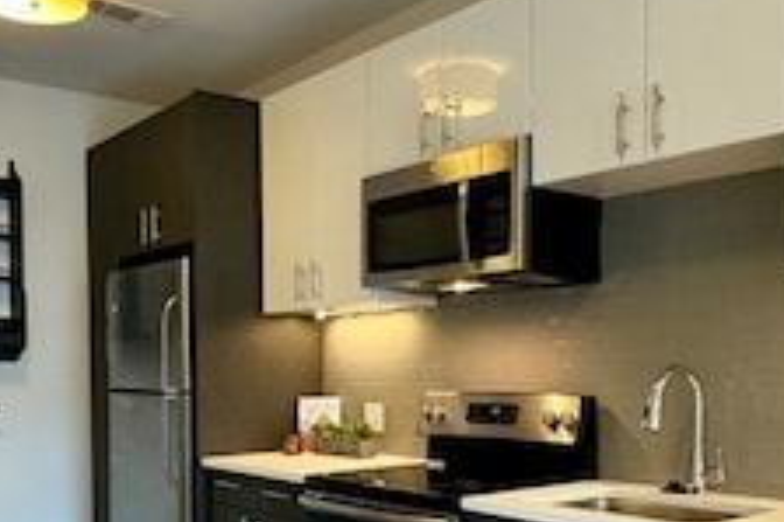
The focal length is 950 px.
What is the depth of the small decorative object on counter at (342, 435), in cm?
400.8
